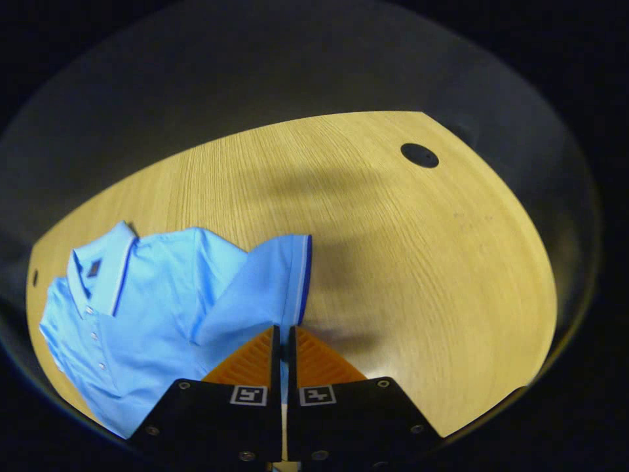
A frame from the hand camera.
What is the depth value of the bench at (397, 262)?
about 16.3 cm

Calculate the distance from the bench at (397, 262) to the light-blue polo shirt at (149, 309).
about 22.0 cm

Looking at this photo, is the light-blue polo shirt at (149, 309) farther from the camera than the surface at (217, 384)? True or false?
true

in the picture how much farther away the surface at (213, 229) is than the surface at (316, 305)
about 3.4 cm

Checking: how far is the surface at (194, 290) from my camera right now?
about 14.5 cm

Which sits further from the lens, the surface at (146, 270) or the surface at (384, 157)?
the surface at (384, 157)

